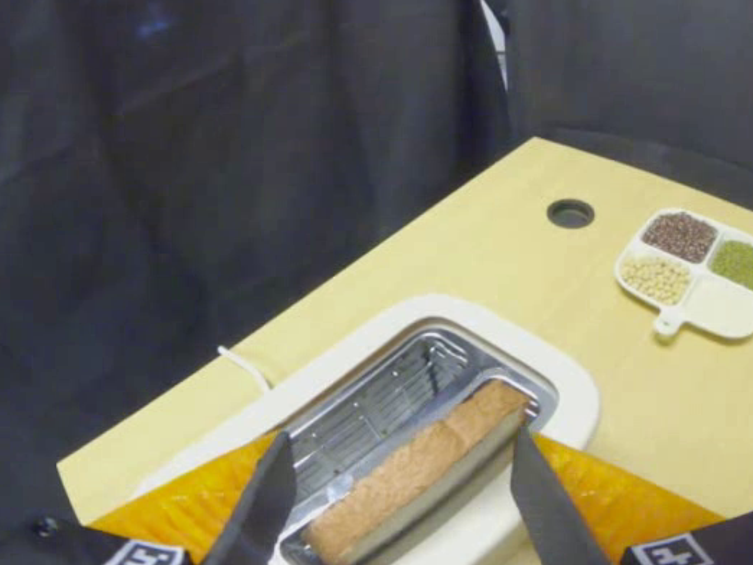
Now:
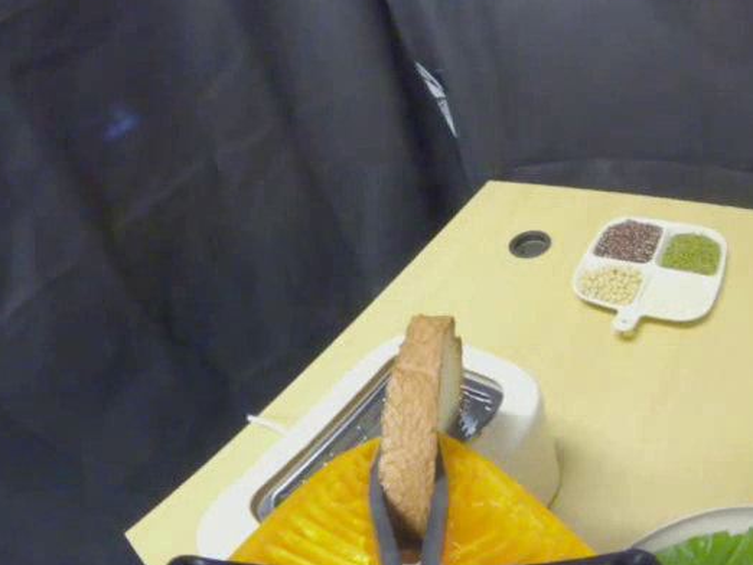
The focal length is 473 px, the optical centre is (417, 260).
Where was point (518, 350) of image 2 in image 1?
[545, 327]
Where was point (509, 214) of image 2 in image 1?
[552, 176]
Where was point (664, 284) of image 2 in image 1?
[712, 292]
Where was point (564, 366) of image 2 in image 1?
[586, 358]
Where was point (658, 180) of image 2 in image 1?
[715, 180]
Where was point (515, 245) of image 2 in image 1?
[554, 211]
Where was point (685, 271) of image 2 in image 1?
[736, 283]
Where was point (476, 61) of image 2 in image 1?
[553, 10]
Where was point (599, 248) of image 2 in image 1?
[648, 235]
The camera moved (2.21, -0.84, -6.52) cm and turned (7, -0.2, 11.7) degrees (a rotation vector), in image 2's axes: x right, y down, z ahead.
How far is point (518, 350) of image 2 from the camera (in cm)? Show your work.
Match in image 1: (545, 327)
Lens distortion: too large to triangulate
Depth by eye ≈ 44.3 cm
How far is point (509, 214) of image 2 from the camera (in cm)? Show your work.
Match in image 1: (552, 176)
Lens distortion: too large to triangulate
Depth by eye ≈ 65.4 cm
